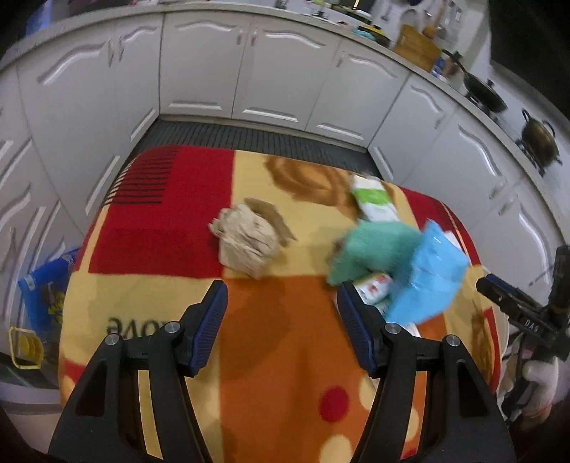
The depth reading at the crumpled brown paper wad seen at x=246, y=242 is 15.9 centimeters.
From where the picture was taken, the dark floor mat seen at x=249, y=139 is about 116.8 centimeters away.
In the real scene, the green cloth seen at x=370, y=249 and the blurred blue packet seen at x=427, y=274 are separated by 5.2 centimeters, point to point.
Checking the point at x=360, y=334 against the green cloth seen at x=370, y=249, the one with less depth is the point at x=360, y=334.
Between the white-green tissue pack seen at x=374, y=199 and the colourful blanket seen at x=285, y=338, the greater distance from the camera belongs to the white-green tissue pack.
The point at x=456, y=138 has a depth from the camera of 66.5 centimeters.
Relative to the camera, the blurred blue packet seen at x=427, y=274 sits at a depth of 12.9 centimeters.
